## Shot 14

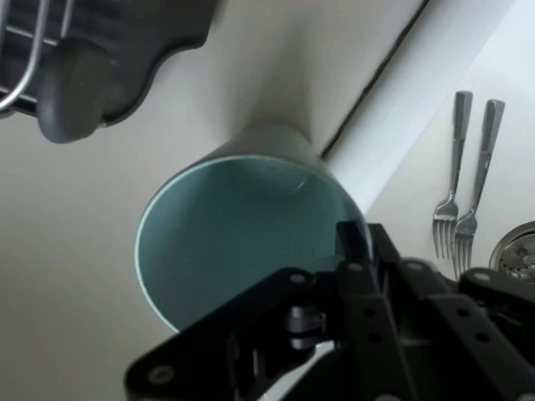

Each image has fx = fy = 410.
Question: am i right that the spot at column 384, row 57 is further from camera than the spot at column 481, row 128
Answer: No

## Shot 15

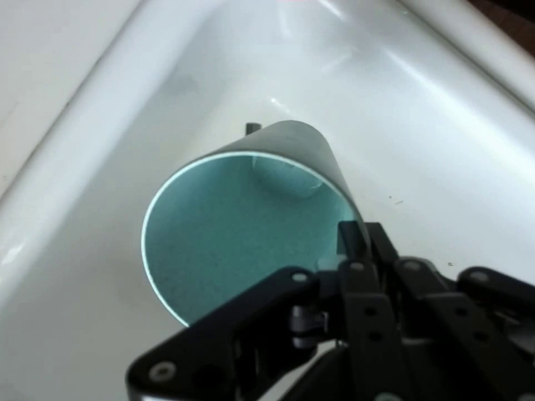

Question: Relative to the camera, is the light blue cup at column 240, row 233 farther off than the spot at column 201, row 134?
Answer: No

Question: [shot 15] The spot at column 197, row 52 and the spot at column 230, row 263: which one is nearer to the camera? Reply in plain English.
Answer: The spot at column 230, row 263 is the nearer one.

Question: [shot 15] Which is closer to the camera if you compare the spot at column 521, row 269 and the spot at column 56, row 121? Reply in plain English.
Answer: The spot at column 56, row 121 is closest.

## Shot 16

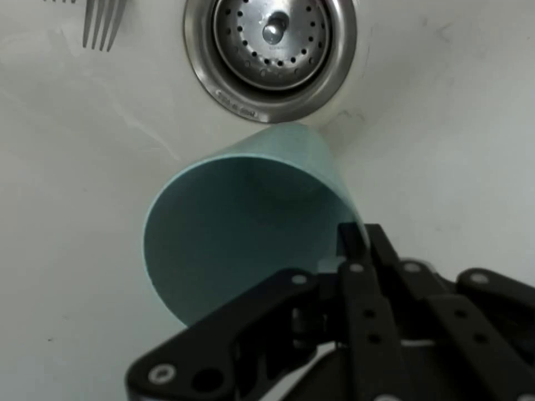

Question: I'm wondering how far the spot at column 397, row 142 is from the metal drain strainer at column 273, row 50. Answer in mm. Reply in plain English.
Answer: Roughly 111 mm.

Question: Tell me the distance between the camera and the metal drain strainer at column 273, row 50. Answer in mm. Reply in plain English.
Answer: It's 290 mm away.

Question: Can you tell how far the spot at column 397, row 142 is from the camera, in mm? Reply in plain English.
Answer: Somewhere near 296 mm.

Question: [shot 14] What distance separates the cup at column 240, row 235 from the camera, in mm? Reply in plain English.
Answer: That's 234 mm.

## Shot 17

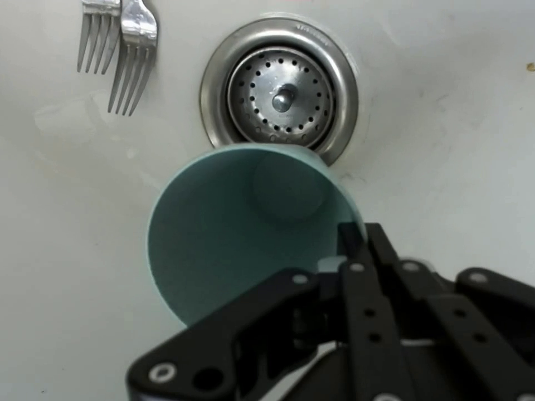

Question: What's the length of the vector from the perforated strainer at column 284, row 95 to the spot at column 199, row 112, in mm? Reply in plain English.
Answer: My estimate is 66 mm.

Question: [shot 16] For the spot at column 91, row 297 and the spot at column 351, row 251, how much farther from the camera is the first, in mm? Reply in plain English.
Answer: Roughly 197 mm.

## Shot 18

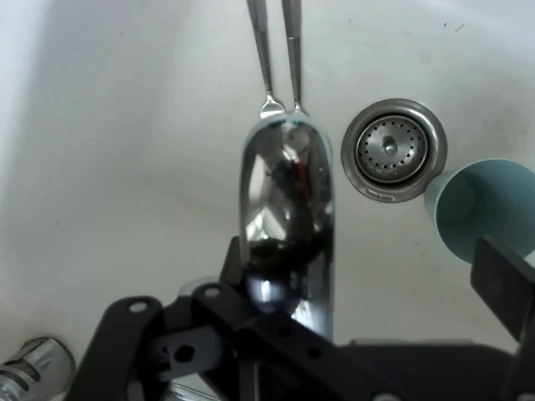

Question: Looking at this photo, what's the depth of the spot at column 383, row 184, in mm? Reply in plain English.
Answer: About 467 mm.

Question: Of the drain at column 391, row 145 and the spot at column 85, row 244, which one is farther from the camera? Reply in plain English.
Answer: I think the drain at column 391, row 145.

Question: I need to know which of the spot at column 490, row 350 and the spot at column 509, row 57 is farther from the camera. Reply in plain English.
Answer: the spot at column 509, row 57

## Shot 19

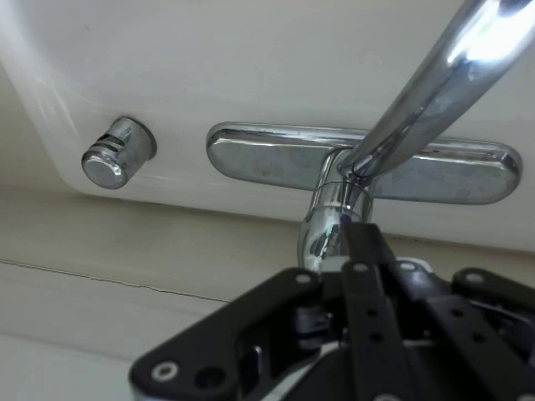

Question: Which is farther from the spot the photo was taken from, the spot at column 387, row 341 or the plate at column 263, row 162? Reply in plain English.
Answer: I'd go with the plate at column 263, row 162.

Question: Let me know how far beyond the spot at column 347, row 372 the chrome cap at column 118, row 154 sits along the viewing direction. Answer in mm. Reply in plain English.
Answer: The chrome cap at column 118, row 154 is farther by 285 mm.

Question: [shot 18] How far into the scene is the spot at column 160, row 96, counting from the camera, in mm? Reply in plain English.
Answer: The spot at column 160, row 96 sits about 448 mm away.

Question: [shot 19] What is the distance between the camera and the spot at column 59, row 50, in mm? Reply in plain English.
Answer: Approximately 378 mm.

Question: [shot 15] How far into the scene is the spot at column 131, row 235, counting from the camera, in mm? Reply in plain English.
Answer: Its depth is about 509 mm.

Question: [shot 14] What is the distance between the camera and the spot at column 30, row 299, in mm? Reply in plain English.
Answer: Its depth is about 300 mm.

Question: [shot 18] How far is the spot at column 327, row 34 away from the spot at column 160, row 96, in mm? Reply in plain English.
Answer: Looks like 190 mm.

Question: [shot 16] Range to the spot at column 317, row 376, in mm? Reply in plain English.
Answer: It's roughly 86 mm from the lens.

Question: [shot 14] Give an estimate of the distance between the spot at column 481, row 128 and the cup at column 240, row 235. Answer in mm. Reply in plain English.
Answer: Around 345 mm, point to point.

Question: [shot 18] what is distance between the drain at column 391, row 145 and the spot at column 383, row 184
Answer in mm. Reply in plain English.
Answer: Around 45 mm.

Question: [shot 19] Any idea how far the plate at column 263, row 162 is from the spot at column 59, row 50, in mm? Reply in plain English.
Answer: About 210 mm, straight-line.

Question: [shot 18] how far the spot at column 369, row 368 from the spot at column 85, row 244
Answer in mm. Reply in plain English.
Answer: roughly 365 mm

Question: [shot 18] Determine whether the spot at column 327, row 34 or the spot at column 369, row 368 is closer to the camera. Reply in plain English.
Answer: Pretty sure it's the spot at column 369, row 368.

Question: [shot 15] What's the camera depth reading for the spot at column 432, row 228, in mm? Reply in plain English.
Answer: 545 mm.

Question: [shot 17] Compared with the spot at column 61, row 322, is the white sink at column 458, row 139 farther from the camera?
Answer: No

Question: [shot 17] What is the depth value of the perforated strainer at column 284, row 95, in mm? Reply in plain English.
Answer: Depth: 305 mm.

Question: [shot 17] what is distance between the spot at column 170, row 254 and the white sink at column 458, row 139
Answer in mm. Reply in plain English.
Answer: That's roughly 211 mm.

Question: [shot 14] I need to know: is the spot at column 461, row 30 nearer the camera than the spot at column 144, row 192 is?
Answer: Yes

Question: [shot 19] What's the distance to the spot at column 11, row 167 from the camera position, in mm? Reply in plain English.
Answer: 498 mm, roughly.

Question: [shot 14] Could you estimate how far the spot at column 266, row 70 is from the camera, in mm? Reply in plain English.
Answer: About 263 mm from the camera.

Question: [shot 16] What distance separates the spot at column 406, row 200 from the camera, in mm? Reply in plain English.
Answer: That's 311 mm.

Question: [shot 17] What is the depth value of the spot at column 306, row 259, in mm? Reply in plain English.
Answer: It's roughly 249 mm from the lens.

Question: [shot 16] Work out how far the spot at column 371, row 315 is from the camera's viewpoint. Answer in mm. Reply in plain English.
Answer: 95 mm.

